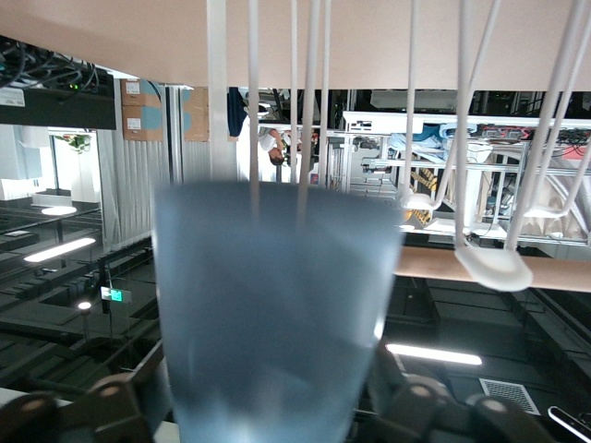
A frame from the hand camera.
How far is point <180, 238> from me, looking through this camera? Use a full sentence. From where the picture was taken, point <180, 238> is about 3.8 in away.
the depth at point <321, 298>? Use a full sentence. Point <321, 298> is at a depth of 3.7 in.
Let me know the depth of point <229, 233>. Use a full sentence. The distance from the camera to point <229, 233> is 3.6 in.
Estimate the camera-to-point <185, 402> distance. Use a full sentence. Point <185, 402> is at a depth of 4.3 in.
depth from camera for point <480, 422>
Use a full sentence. Along the camera's viewing axis, point <480, 422> is 3.8 in out.
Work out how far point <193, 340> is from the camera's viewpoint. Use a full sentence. Point <193, 340> lies at roughly 3.9 in from the camera.
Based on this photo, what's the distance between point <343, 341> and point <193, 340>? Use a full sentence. The distance separating point <343, 341> and point <193, 340> is roughly 1.7 in.
